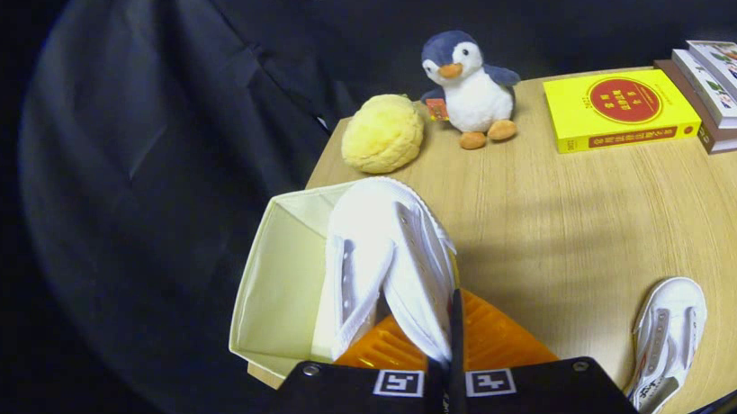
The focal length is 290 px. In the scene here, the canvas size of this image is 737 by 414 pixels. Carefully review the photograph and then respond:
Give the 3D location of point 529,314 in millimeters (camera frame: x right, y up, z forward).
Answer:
(183, -158, 299)

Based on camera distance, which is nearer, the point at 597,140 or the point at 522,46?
the point at 597,140

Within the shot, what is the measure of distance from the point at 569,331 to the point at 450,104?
434 mm

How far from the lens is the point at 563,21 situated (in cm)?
39.1

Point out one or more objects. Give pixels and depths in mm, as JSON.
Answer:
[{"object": "white shoe", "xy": [385, 259], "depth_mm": 124}, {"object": "yellow fuzzy ball", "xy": [381, 133], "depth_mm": 481}, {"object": "plush penguin", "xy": [471, 88], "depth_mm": 412}, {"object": "yellow book", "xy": [618, 110], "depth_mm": 314}, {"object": "wooden table", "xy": [624, 222], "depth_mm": 276}, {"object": "open cream storage box", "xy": [282, 277], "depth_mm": 410}]

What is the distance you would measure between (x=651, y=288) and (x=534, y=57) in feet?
1.964

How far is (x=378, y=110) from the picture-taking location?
493mm

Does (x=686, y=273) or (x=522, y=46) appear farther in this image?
(x=522, y=46)

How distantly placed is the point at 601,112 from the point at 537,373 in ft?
1.547

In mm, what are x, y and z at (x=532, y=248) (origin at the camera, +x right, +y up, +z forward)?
(207, -69, 339)

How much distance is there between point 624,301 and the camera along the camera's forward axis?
9.15 inches

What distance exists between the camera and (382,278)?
0.121 meters

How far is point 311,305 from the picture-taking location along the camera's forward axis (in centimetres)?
45.0

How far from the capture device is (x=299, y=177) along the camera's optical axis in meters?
1.112

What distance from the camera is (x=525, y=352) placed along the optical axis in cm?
8.0

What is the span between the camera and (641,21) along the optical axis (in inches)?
11.01

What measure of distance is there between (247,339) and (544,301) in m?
0.386

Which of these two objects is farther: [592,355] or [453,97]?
[453,97]
